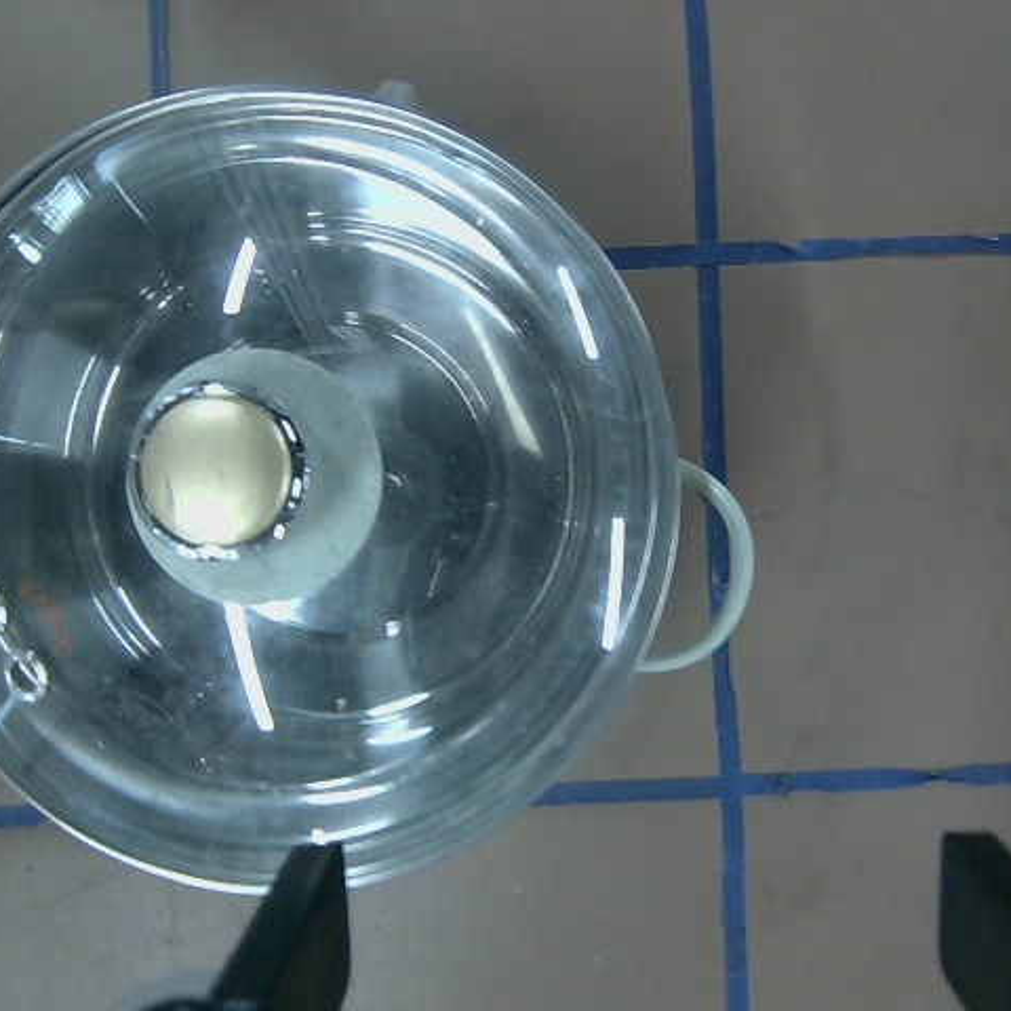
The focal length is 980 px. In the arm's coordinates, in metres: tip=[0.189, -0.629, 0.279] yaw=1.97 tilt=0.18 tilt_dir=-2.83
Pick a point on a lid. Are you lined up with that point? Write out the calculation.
Lid: pixel (287, 474)
Where the gripper would land: (598, 720)
Offset right in the picture ≈ -0.077 m
Offset up in the picture ≈ 0.072 m
Picture right, in the arm's axes = (cos(yaw), sin(yaw)) = (cos(1.97), sin(1.97)) = (-0.389, 0.921)
Picture up, in the arm's axes = (-sin(yaw), cos(yaw)) = (-0.921, -0.389)
Move = offset right × picture right + offset up × picture up = -0.077 × (-0.389, 0.921) + 0.072 × (-0.921, -0.389) = (-0.036, -0.099) m
New position = tip + move = (0.189, -0.629) + (-0.036, -0.099) = (0.153, -0.728) m
Length of the move = √((-0.036)² + (-0.099)²) = 0.105 m
Lined up (within 0.02 m)? 0.105 ≥ 0.02, so no
